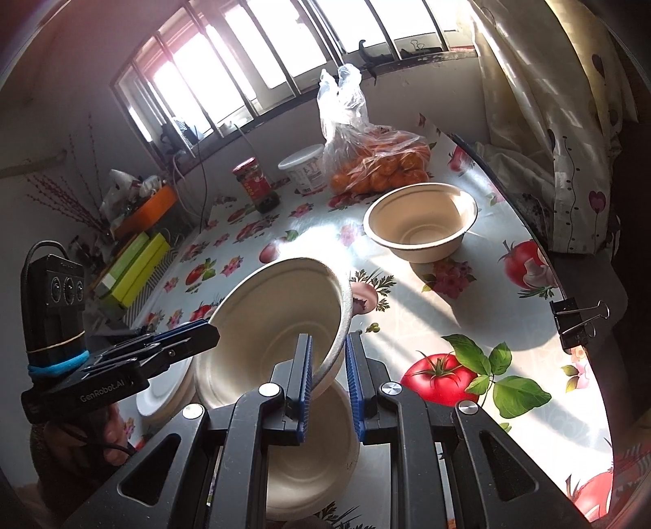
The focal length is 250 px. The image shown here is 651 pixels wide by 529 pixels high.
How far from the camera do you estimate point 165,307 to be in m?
0.509

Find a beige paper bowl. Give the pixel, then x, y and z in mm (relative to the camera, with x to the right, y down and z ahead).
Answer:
(281, 309), at (-36, 27, 204)

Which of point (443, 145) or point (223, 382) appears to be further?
point (443, 145)

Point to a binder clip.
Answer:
(578, 322)

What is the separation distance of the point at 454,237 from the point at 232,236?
52.5cm

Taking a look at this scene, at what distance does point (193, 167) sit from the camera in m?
0.714

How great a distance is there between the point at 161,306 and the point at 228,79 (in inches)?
25.58

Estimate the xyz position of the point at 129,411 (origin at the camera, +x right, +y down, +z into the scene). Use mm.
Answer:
(-367, 254, 309)

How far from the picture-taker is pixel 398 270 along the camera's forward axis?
0.284 meters

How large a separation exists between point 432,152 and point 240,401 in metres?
0.547

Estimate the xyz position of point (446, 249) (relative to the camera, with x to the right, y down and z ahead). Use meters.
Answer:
(0.122, -0.027, 0.229)

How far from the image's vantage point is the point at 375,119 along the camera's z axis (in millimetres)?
545

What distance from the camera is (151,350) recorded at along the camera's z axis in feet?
0.418

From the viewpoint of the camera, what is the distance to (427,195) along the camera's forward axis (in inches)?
11.57

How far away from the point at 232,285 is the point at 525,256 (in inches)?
17.36

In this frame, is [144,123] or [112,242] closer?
[144,123]

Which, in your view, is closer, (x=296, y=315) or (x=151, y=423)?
(x=296, y=315)

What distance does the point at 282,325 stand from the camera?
0.204m

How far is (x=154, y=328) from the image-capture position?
1.532 ft
